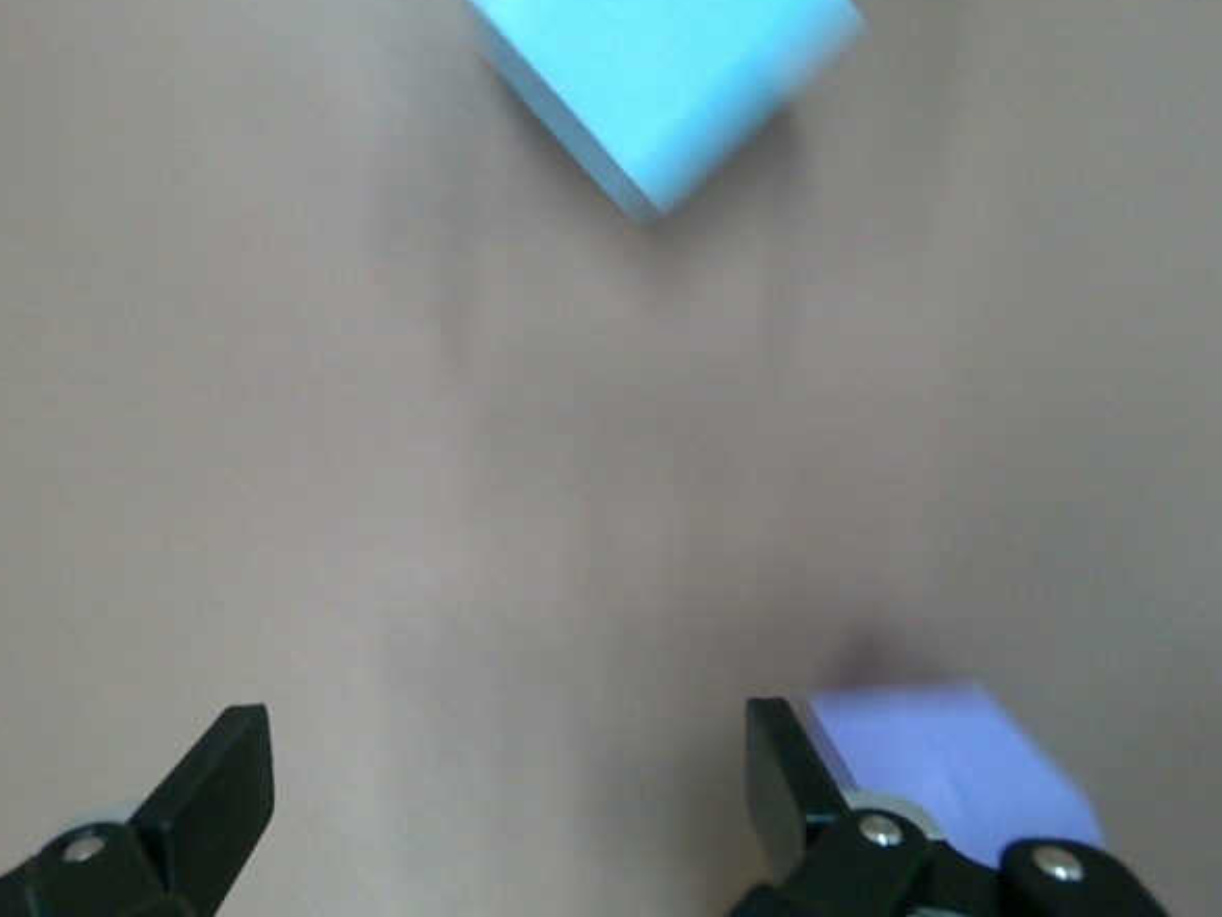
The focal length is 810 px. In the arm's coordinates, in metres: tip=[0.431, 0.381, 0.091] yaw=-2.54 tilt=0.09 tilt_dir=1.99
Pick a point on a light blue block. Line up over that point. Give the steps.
Light blue block: pixel (651, 38)
Spot straight below the gripper: (530, 549)
Error right in the picture ≈ 0.031 m
Error up in the picture ≈ 0.137 m
Picture right, in the arm's axes = (cos(yaw), sin(yaw)) = (cos(-2.54), sin(-2.54)) = (-0.824, -0.566)
Picture up, in the arm's axes = (-sin(yaw), cos(yaw)) = (0.566, -0.824)
Move = error right * picture right + error up * picture up = 0.031 * (-0.824, -0.566) + 0.137 * (0.566, -0.824) = (0.052, -0.130) m
New position = tip + move = (0.431, 0.381) + (0.052, -0.130) = (0.483, 0.251) m
Distance to move = sqrt(0.052^2 + (-0.130)^2) = 0.140 m
Already lined up (within 0.02 m)? 0.140 >= 0.02, so no
